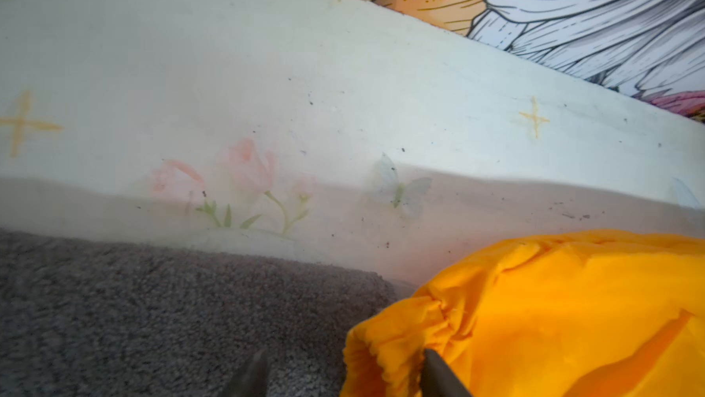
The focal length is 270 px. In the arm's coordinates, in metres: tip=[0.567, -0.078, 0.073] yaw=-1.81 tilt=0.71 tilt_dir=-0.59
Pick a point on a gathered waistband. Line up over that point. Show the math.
Gathered waistband: pixel (385, 378)
Going straight down, the gripper lands at: (314, 336)
Error right in the picture ≈ 0.009 m
Error up in the picture ≈ 0.001 m
Picture right, in the arm's axes = (cos(yaw), sin(yaw)) = (cos(-1.81), sin(-1.81)) = (-0.237, -0.972)
Picture up, in the arm's axes = (-sin(yaw), cos(yaw)) = (0.972, -0.237)
Move = error right · picture right + error up · picture up = 0.009 · (-0.237, -0.972) + 0.001 · (0.972, -0.237) = (-0.001, -0.009) m
Goal = tip + move = (0.567, -0.078) + (-0.001, -0.009) = (0.566, -0.087) m
Length of the move = √((-0.001)² + (-0.009)²) = 0.009 m
Already lined up (within 0.02 m)? 0.009 < 0.02, so yes
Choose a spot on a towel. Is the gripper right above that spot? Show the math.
Towel: pixel (140, 316)
Going straight down, the gripper lands at: (314, 336)
Error right in the picture ≈ -0.071 m
Error up in the picture ≈ 0.018 m
Picture right, in the arm's axes = (cos(yaw), sin(yaw)) = (cos(-1.81), sin(-1.81)) = (-0.237, -0.972)
Picture up, in the arm's axes = (-sin(yaw), cos(yaw)) = (0.972, -0.237)
Move = error right · picture right + error up · picture up = -0.071 · (-0.237, -0.972) + 0.018 · (0.972, -0.237) = (0.034, 0.065) m
Goal = tip + move = (0.567, -0.078) + (0.034, 0.065) = (0.601, -0.013) m
Length of the move = √(0.034² + 0.065²) = 0.073 m
Lined up (within 0.02 m)? 0.073 ≥ 0.02, so no
